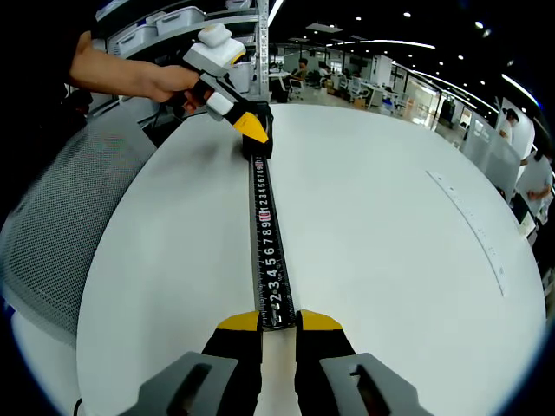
Prompt: In this picture, how far from the camera is the spot at pixel [266, 238] (centimetres)? Format: JSON
Response: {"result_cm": 15.9}

Prompt: What's the distance to the spot at [268, 181] from the camera position (centimetres)? Format: JSON
Response: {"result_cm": 21.5}

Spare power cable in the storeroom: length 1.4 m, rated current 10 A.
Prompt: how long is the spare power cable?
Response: The spare power cable is 1.4 m long.

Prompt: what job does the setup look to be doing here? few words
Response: Pulling out a tape measure

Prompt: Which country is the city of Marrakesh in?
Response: Morocco

Prompt: Estimate how far the spot at pixel [257, 143] lies from the spot at pixel [266, 238] in the physical scene. In centimetres, please. Format: JSON
Response: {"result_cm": 15.6}

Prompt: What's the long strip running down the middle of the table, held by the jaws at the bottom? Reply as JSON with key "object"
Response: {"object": "tape measure blade"}

Prompt: I'd like the distance from the camera to the spot at [214, 199]. In centimetres, please. Format: JSON
Response: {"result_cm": 21.1}

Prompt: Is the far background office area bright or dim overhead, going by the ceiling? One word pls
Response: Dim

